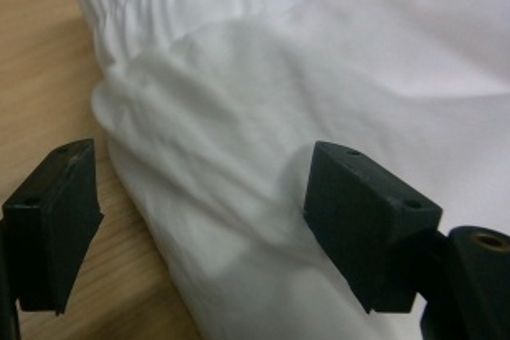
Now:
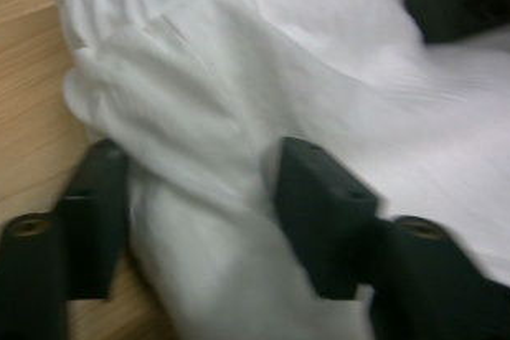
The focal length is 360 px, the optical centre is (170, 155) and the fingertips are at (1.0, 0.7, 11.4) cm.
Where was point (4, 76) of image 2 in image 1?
[39, 71]
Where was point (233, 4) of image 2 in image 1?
[252, 27]
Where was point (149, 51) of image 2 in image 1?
[172, 69]
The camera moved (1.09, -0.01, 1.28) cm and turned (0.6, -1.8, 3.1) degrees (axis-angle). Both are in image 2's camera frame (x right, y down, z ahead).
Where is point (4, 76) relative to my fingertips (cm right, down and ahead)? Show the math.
Same point in image 1: (39, 71)
Lens distortion: small
Without the rotation = (39, 71) rotated by (-0.6, 1.8, -3.1) degrees = (48, 83)
Shift in x = 48 − 4 = 44 px
Pixels from centre = 48 − 170 = -122 px
Depth = (focal length × move right − pixels from centre × move ahead) / shift = (360 × 1.09 − (-122) × 1.28) / 44 = (392.4 − (-156.16)) / 44 = 548.56 / 44 = 12.5 cm
Right of the camera = (x − centre x) × depth / focal length = (4 − 170) × 12.5 / 360 = -5.8 cm
Down from the camera = (y − centre y) × depth / focal length = (76 − 155) × 12.5 / 360 = -2.7 cm
From the fingertips = (right, down, depth) − fingertips = (-5.8, -2.7, 12.5) − (1.0, 0.7, 11.4) = (-6.8, -3.4, 1.1) cm
If I closed now, would that point be between the fingertips? no
